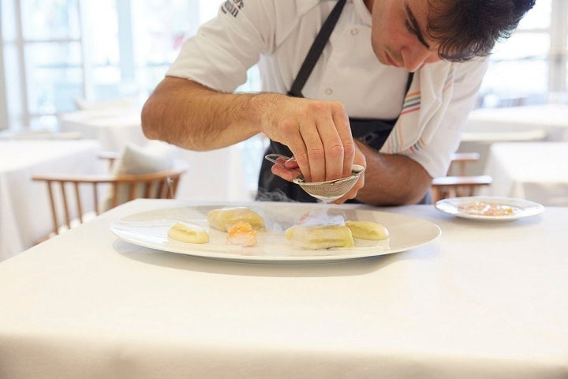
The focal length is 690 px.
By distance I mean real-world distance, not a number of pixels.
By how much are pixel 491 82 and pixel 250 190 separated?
2582 mm

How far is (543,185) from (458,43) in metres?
1.01

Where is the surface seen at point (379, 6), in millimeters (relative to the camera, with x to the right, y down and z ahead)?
(184, -354, 1330)

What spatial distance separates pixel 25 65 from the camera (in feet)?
23.4

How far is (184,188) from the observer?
13.2 feet

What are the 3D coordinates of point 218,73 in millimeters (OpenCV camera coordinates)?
(-140, -249, 1479)

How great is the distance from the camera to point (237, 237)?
0.99 meters

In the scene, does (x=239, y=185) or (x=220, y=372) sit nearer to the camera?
(x=220, y=372)

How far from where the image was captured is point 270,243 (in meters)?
1.01

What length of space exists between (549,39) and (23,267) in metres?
6.21

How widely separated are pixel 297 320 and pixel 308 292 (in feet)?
0.30

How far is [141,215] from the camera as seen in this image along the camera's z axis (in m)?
1.15

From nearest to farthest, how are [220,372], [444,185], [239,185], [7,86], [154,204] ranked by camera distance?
[220,372], [154,204], [444,185], [239,185], [7,86]

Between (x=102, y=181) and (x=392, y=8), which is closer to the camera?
(x=392, y=8)

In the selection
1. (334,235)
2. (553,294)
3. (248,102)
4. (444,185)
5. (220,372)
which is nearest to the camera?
(220,372)

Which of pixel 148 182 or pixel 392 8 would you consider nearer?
pixel 392 8

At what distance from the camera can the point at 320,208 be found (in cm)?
127

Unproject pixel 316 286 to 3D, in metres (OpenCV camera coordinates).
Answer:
(0.04, 0.12, 0.85)

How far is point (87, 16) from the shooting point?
7.04m

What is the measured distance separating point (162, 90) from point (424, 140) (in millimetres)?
583

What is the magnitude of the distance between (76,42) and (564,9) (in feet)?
15.5

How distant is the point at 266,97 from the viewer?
1.12 m

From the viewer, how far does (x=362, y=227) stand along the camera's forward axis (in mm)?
1048
